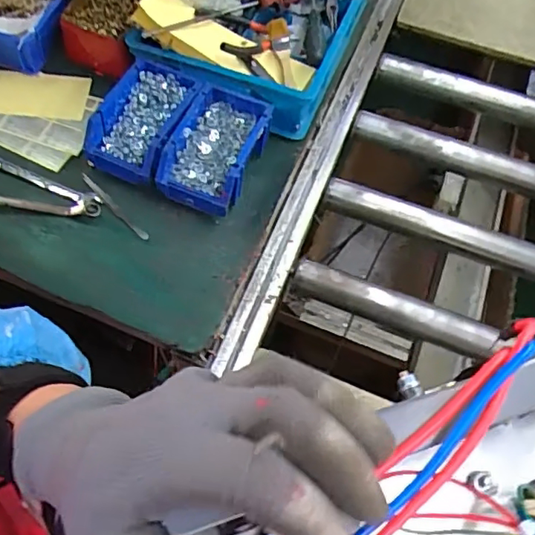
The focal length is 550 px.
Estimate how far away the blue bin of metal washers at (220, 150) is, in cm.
72.0
